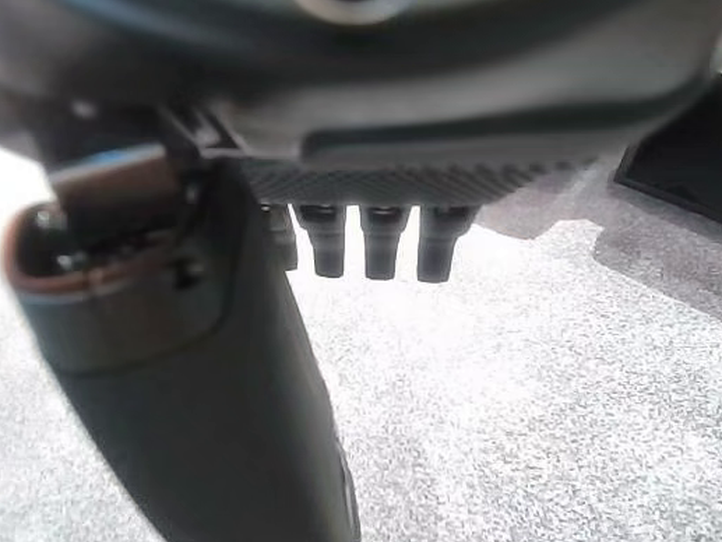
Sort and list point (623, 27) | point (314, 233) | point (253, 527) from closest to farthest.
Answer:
1. point (623, 27)
2. point (253, 527)
3. point (314, 233)

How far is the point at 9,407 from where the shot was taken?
0.535 metres

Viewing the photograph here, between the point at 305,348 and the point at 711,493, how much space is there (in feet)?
1.552

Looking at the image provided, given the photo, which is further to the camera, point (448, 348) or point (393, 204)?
point (448, 348)

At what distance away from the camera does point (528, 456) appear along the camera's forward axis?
40.5 cm

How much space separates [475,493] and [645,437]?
17.5cm

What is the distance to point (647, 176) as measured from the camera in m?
0.594

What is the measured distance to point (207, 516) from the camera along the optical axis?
6.6cm

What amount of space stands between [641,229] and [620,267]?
8.1cm

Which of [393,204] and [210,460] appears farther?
[393,204]

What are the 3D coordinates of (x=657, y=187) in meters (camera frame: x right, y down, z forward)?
(0.401, -0.111, 0.591)

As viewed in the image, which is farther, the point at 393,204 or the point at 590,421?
the point at 590,421

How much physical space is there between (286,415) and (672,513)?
0.452 metres

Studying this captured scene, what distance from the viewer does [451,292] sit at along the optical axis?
55.7cm

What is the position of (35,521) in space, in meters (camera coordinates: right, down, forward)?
(-0.355, 0.273, 0.428)

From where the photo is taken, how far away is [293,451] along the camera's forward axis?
6.8 centimetres

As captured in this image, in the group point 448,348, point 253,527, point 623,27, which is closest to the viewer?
point 623,27

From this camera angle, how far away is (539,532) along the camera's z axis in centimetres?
36.1

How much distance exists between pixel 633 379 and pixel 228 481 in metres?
0.495

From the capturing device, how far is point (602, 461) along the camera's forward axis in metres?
0.393

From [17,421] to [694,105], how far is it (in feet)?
2.944

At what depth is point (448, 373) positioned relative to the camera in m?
0.476

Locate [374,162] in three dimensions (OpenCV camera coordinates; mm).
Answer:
(2, -16, 64)
